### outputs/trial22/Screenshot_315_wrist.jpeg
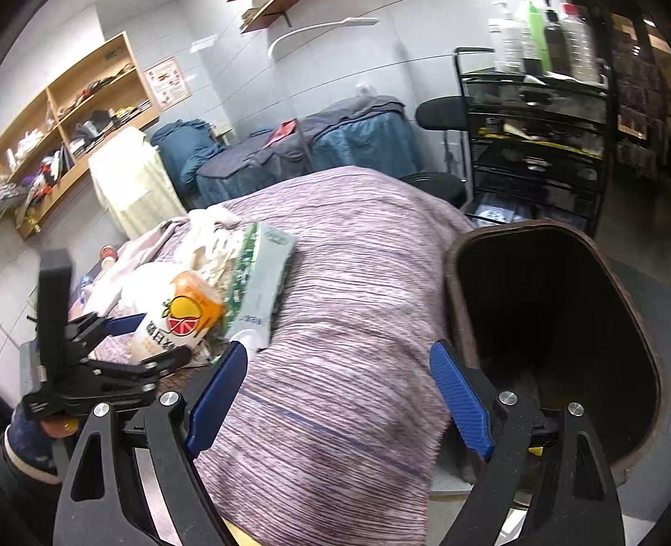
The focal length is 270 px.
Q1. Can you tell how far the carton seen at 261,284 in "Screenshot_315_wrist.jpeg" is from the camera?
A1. 23.9 cm

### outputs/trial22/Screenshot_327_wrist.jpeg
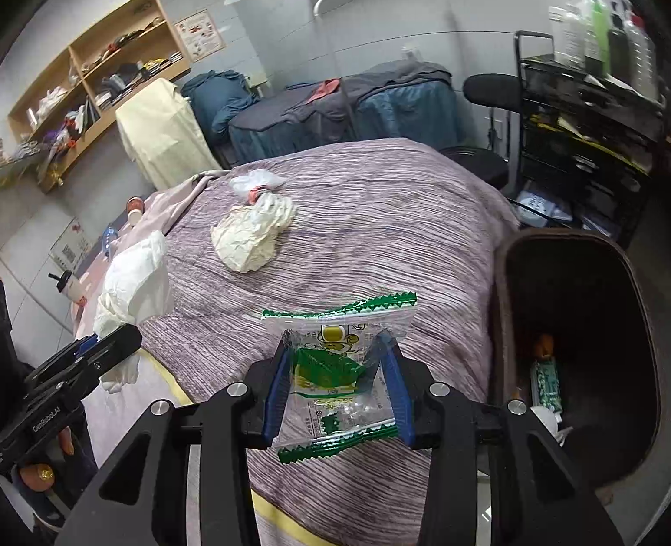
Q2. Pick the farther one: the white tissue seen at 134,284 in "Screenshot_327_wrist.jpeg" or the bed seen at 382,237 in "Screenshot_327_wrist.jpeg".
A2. the bed

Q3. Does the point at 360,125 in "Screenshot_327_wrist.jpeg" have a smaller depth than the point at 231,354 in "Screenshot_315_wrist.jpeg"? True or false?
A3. false

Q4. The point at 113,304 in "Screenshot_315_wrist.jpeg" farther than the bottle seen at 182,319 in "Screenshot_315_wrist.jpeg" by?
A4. 28.4 cm

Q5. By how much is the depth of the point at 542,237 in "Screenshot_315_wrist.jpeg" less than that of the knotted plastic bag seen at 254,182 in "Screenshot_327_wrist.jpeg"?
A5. 11.8 cm

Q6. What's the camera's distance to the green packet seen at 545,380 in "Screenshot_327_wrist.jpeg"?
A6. 33.3 cm

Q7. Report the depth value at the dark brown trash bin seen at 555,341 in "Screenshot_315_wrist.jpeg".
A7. 31.1 cm

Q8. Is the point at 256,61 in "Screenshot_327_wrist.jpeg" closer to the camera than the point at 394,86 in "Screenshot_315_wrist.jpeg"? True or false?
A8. false

